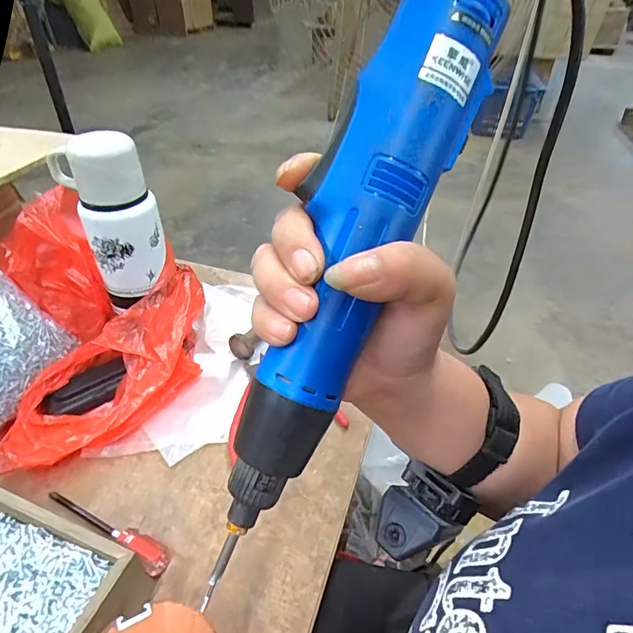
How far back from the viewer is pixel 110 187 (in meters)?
0.397

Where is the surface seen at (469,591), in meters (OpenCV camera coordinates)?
(0.067, 0.120, 0.193)

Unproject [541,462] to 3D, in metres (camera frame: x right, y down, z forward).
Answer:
(0.129, 0.084, 0.253)

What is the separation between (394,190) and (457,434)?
0.132 meters

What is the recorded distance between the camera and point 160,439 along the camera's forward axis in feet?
1.489

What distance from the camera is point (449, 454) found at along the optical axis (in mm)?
236

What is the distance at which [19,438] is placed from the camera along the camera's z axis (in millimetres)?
422

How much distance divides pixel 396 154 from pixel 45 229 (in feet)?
1.363

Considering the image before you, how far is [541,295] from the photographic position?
5.757ft

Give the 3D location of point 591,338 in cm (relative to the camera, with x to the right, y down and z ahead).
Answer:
(107.5, 8.6, 173.0)

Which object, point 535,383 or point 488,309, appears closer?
point 535,383

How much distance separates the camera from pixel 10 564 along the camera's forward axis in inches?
12.33

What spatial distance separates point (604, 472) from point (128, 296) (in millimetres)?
444

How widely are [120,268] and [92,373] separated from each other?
132 millimetres

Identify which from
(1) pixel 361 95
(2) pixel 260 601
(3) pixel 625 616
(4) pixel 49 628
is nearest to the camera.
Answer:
(3) pixel 625 616

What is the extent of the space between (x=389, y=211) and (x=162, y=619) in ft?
0.843

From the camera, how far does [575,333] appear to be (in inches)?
67.70

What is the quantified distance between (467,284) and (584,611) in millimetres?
2295

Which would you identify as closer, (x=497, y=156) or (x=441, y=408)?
(x=441, y=408)

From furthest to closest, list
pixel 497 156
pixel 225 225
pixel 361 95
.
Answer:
pixel 225 225 > pixel 497 156 > pixel 361 95

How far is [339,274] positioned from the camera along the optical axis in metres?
0.157

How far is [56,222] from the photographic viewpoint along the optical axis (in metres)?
0.451

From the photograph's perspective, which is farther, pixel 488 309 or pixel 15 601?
pixel 488 309
